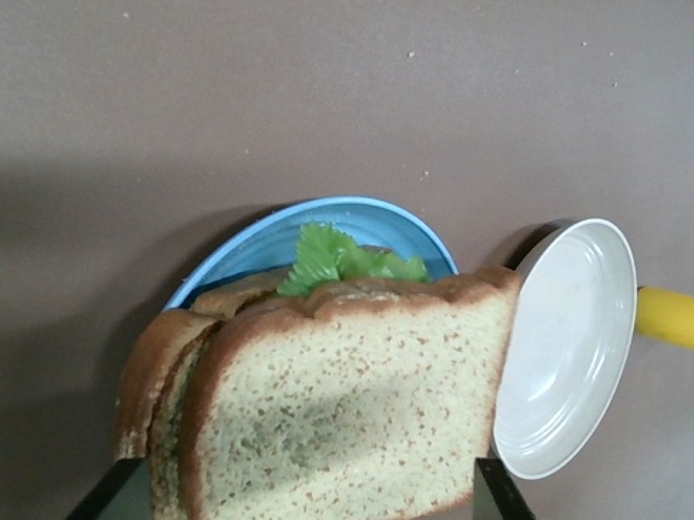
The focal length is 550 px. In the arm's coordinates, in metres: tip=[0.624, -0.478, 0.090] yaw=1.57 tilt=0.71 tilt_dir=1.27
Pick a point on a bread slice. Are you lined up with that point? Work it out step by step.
Bread slice: at (338, 415)
Going straight down, the gripper lands at: (256, 423)
Offset right in the image ≈ 0.031 m
Offset up in the image ≈ -0.006 m
Image right, in the arm's axes = (cos(yaw), sin(yaw)) = (cos(1.57), sin(1.57)) = (0.001, 1.000)
Image up, in the arm's axes = (-sin(yaw), cos(yaw)) = (-1.000, 0.001)
Move = offset right × image right + offset up × image up = 0.031 × (0.001, 1.000) + (-0.006) × (-1.000, 0.001) = (0.006, 0.031) m
Target = tip + move = (0.624, -0.478) + (0.006, 0.031) = (0.630, -0.447) m
Length of the move = √(0.006² + 0.031²) = 0.032 m
Lined up (within 0.02 m)? 0.032 ≥ 0.02, so no
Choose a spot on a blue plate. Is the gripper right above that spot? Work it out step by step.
Blue plate: at (262, 247)
Going straight down, the gripper lands at: (256, 423)
Offset right in the image ≈ 0.038 m
Offset up in the image ≈ 0.045 m
Image right, in the arm's axes = (cos(yaw), sin(yaw)) = (cos(1.57), sin(1.57)) = (0.001, 1.000)
Image up, in the arm's axes = (-sin(yaw), cos(yaw)) = (-1.000, 0.001)
Move = offset right × image right + offset up × image up = 0.038 × (0.001, 1.000) + 0.045 × (-1.000, 0.001) = (-0.045, 0.038) m
Target = tip + move = (0.624, -0.478) + (-0.045, 0.038) = (0.579, -0.440) m
Length of the move = √((-0.045)² + 0.038²) = 0.059 m
Lined up (within 0.02 m)? 0.059 ≥ 0.02, so no
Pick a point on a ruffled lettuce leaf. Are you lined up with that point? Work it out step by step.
Ruffled lettuce leaf: at (329, 254)
Going straight down, the gripper lands at: (256, 423)
Offset right in the image ≈ 0.053 m
Offset up in the image ≈ 0.045 m
Image right, in the arm's axes = (cos(yaw), sin(yaw)) = (cos(1.57), sin(1.57)) = (0.001, 1.000)
Image up, in the arm's axes = (-sin(yaw), cos(yaw)) = (-1.000, 0.001)
Move = offset right × image right + offset up × image up = 0.053 × (0.001, 1.000) + 0.045 × (-1.000, 0.001) = (-0.045, 0.053) m
Target = tip + move = (0.624, -0.478) + (-0.045, 0.053) = (0.579, -0.425) m
Length of the move = √((-0.045)² + 0.053²) = 0.070 m
Lined up (within 0.02 m)? 0.070 ≥ 0.02, so no
